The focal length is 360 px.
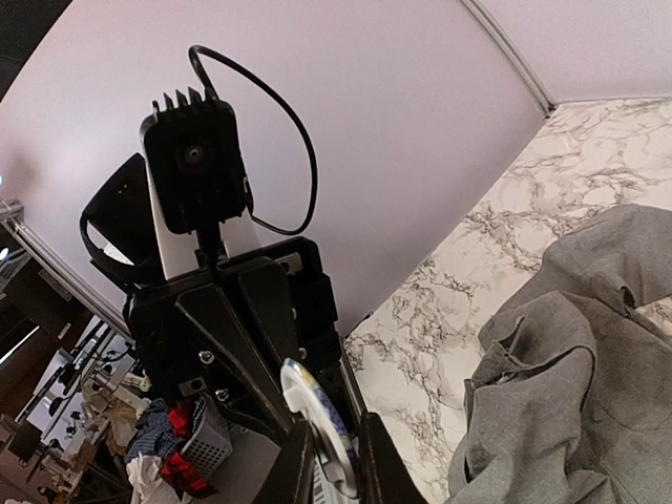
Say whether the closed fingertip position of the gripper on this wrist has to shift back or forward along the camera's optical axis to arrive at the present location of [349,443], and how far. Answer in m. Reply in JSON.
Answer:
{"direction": "back", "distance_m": 0.020}

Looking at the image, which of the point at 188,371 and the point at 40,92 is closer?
the point at 188,371

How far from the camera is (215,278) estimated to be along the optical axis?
0.506 ft

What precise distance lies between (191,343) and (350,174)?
58.8 cm

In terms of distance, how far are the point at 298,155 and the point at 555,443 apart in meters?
0.612

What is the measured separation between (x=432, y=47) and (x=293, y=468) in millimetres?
787

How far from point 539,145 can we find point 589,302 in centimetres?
43.8

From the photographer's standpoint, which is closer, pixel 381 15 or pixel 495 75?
pixel 381 15

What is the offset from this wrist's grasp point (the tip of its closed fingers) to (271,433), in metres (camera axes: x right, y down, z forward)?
(-0.021, 0.013, 0.023)

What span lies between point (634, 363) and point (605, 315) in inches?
2.36

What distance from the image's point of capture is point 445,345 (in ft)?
1.564

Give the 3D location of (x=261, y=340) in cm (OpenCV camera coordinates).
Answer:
(-2.4, 3.4, 13.0)

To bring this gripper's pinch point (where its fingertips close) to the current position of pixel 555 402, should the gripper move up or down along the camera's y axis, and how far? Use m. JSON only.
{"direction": "down", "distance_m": 0.042}

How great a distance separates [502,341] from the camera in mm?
312

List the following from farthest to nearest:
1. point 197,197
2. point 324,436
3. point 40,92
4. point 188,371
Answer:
point 40,92
point 188,371
point 197,197
point 324,436

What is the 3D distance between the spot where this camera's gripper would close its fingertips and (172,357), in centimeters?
9.7

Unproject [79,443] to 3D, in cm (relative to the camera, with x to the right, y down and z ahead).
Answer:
(-226.7, 177.5, 243.4)

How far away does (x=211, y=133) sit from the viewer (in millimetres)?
125

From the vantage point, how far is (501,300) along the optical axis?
449 millimetres

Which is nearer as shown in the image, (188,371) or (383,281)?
(188,371)

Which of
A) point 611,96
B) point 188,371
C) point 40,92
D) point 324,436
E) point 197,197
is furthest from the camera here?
point 40,92

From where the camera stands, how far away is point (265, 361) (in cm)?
11.8

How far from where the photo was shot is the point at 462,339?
1.511 feet

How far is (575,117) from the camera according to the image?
56.5cm

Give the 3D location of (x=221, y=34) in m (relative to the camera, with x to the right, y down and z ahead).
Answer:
(-0.204, -0.412, 0.591)

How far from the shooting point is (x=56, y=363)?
308.5cm

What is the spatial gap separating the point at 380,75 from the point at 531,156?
338mm
